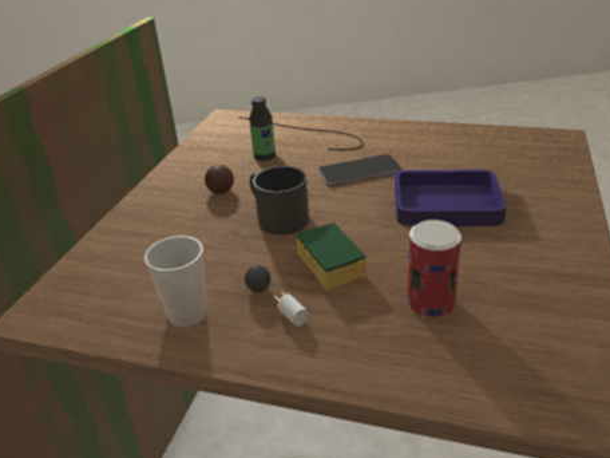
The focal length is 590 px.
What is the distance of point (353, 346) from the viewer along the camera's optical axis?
0.78 metres

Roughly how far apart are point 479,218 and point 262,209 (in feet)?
1.19

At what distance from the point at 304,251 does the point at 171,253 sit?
20.5 cm

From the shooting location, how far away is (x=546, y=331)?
780 mm

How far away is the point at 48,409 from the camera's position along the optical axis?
3.974ft

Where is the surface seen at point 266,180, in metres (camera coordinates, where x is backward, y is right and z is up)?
(-1.033, -0.067, 0.086)

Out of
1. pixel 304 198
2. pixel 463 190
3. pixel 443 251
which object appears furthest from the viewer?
pixel 463 190

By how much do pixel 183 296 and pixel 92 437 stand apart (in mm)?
767

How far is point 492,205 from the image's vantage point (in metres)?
1.03

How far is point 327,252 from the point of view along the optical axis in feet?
2.91

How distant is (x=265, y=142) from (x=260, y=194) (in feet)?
0.87

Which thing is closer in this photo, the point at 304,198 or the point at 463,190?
the point at 304,198

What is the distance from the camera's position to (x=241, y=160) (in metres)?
1.24

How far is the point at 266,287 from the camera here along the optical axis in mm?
870

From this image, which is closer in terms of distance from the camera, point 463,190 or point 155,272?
point 155,272

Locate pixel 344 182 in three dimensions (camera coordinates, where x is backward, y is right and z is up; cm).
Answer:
(-112.7, 7.6, 8.9)

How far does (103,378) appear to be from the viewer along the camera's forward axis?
1.39 m

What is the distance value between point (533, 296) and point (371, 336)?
0.24 metres

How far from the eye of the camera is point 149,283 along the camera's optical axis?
918 millimetres

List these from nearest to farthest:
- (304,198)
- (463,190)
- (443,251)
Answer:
(443,251) → (304,198) → (463,190)

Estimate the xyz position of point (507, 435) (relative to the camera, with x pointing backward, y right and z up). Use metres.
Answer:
(-0.658, 0.222, -0.226)

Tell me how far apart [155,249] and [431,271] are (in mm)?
373
